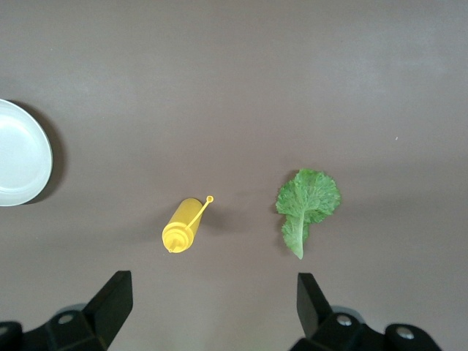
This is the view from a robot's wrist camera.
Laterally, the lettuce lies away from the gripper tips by 15.1 cm right.
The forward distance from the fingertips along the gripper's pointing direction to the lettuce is 37.1 cm.
